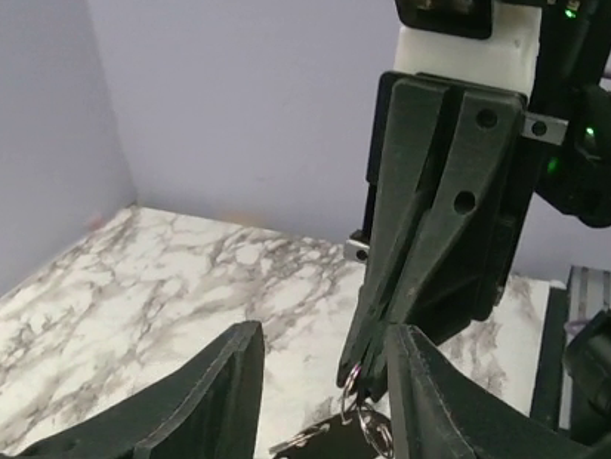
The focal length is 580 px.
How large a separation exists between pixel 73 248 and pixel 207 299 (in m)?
0.275

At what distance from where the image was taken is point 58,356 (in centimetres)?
71.6

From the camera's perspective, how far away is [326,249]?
2.891 feet

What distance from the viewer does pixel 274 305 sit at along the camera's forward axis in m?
0.773

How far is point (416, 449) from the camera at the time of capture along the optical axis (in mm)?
100

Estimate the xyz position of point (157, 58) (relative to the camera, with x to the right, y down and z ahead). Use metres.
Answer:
(-0.220, -0.255, 0.902)

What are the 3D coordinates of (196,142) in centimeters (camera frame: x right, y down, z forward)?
(-17.3, -13.7, 95.4)

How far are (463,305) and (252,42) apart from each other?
0.660 m

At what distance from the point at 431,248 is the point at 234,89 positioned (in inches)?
27.88

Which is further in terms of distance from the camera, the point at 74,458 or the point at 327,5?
the point at 327,5

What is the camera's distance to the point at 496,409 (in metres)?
0.086

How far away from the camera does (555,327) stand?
2.289ft

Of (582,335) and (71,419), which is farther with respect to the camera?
(71,419)

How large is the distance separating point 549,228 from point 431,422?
762 millimetres

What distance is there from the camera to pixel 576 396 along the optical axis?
586mm

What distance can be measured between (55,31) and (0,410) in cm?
52.1

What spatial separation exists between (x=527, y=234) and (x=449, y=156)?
62.4 centimetres

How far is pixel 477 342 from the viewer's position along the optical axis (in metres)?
0.686

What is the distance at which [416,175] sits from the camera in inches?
8.95

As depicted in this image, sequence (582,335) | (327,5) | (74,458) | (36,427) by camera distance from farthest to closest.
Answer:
(327,5) > (36,427) > (582,335) > (74,458)

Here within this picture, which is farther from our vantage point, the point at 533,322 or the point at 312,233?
the point at 312,233

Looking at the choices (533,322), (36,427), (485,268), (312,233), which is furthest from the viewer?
(312,233)

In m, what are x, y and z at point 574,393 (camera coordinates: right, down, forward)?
(0.291, 0.176, 0.595)
